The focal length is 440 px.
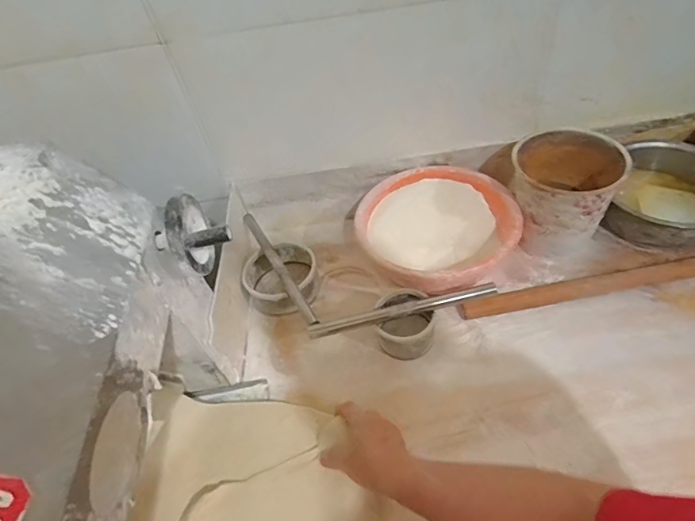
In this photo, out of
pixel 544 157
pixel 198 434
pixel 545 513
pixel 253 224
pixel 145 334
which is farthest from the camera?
pixel 253 224

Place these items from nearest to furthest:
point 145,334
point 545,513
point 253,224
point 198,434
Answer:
point 545,513 → point 145,334 → point 198,434 → point 253,224

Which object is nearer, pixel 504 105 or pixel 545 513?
pixel 545 513

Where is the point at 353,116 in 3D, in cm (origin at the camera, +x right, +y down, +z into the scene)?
(1.3, -26.3, 81.1)

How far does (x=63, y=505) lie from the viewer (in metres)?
0.327

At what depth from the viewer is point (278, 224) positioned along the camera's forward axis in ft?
2.945

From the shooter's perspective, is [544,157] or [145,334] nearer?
[145,334]

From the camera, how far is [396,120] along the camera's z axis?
0.793 m

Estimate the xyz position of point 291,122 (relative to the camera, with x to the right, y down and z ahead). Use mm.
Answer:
(-101, -257, 832)

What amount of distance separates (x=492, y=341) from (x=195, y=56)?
663 mm

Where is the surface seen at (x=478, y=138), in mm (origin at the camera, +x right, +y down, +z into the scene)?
(241, -223, 791)

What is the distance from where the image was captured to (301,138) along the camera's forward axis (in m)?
0.849

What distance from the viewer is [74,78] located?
0.753m

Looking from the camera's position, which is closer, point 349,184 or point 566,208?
point 566,208

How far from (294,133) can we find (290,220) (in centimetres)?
16.9

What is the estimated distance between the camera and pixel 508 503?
0.369 metres

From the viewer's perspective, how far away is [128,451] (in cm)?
41.2

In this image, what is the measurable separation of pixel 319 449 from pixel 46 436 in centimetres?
33.8

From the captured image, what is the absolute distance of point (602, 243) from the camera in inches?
29.89

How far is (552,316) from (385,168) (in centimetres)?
40.5

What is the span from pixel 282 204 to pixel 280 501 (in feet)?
1.723

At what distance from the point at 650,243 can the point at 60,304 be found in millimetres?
816

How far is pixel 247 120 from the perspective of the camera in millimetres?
824
